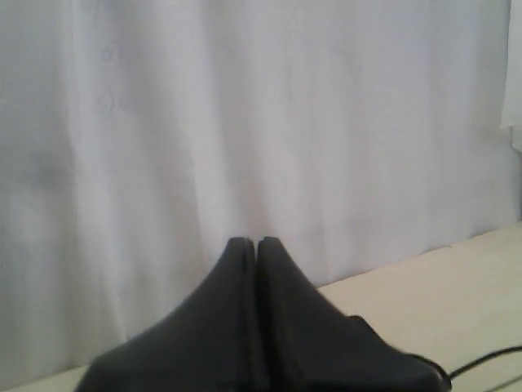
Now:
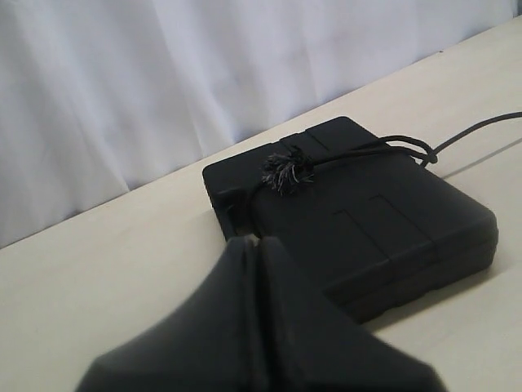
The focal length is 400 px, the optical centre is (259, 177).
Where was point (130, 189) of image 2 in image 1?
hidden
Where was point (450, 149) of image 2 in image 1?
[461, 373]
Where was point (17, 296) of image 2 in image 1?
out of view
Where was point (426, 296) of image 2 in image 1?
out of view
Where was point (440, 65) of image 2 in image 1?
[449, 262]
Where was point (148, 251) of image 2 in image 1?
out of view
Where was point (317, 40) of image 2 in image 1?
[334, 223]
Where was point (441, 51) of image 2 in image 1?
[450, 245]
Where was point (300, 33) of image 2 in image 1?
[319, 215]
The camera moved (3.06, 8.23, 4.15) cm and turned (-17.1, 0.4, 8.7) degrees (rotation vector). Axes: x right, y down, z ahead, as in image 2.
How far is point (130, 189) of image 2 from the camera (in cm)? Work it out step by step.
In image 1: hidden, so can't triangulate
Depth by eye ≈ 69.0 cm
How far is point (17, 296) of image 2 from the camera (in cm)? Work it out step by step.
In image 1: out of view, so can't triangulate
Depth by eye ≈ 51.3 cm
